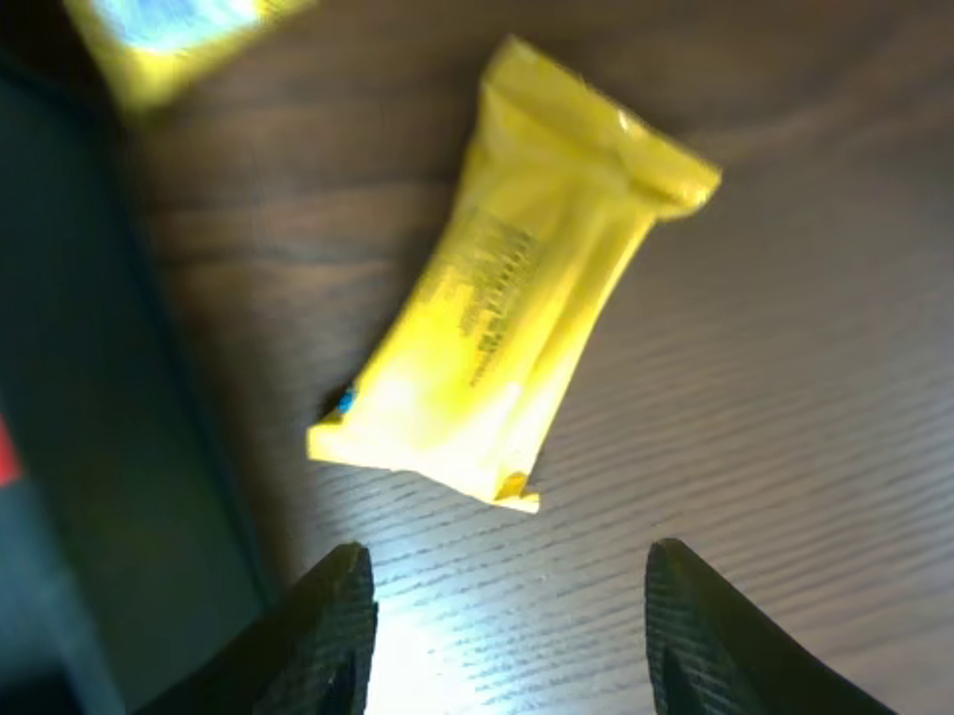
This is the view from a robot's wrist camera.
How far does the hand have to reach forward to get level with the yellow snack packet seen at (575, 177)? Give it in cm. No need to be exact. 10 centimetres.
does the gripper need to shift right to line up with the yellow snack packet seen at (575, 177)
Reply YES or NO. YES.
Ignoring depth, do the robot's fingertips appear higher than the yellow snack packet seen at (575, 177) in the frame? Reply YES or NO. NO.
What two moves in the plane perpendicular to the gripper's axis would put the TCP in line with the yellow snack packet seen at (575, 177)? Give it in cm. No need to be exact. 2 centimetres to the right / 4 centimetres up.
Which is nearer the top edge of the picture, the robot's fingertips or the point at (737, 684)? The robot's fingertips.
